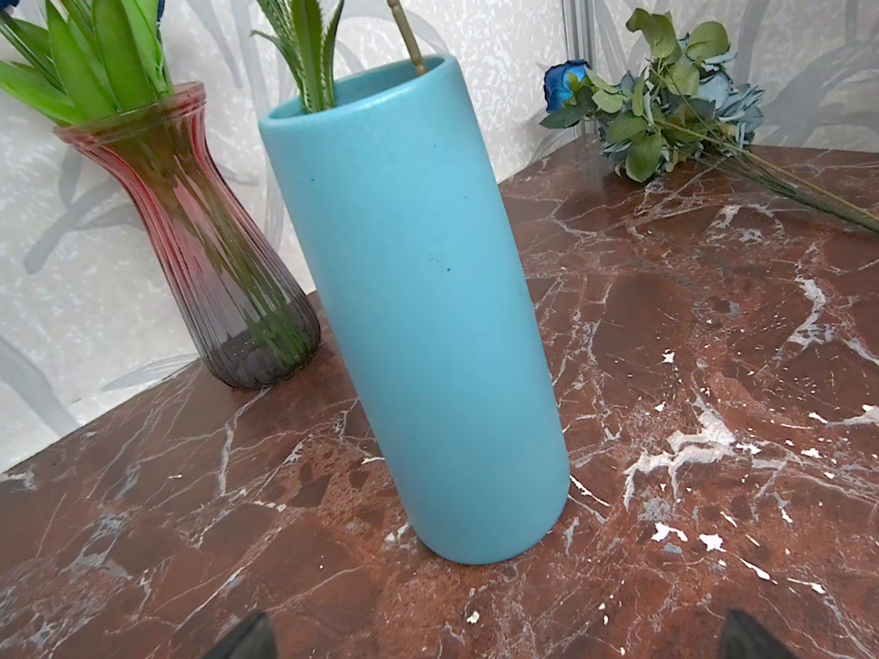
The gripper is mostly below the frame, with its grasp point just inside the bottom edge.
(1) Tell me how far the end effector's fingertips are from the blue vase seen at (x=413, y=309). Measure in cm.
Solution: 11.3 centimetres
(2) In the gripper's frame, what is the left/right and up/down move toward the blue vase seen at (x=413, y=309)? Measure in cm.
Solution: 2.8 centimetres to the left / 2.4 centimetres up
